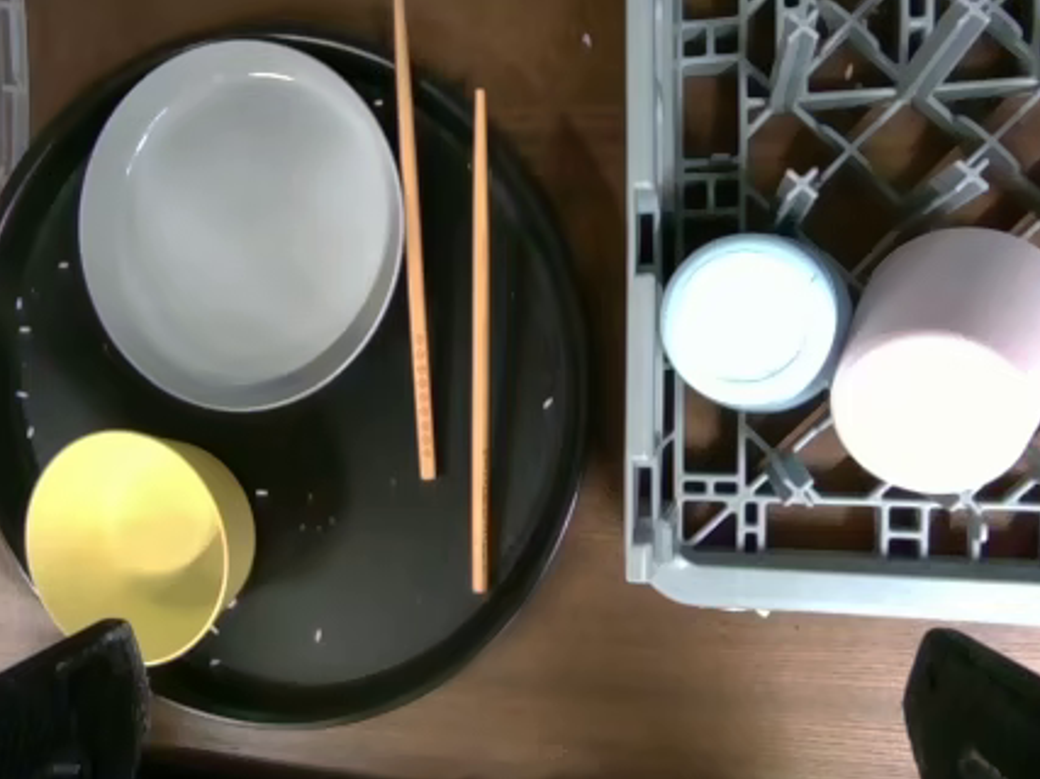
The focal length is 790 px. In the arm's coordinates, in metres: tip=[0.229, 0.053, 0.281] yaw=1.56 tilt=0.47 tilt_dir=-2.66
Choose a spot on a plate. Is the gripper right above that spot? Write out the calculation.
Plate: pixel (242, 193)
Going straight down, the gripper lands at: (644, 468)
Gap right in the image ≈ -0.221 m
Gap up in the image ≈ 0.127 m
Image right, in the arm's axes = (cos(yaw), sin(yaw)) = (cos(1.56), sin(1.56)) = (0.011, 1.000)
Image up, in the arm's axes = (-sin(yaw), cos(yaw)) = (-1.000, 0.011)
Move = gap right × image right + gap up × image up = -0.221 × (0.011, 1.000) + 0.127 × (-1.000, 0.011) = (-0.129, -0.220) m
Target = tip + move = (0.229, 0.053) + (-0.129, -0.220) = (0.100, -0.167) m
Length of the move = √((-0.129)² + (-0.220)²) = 0.255 m
Lined up (within 0.02 m)? 0.255 ≥ 0.02, so no
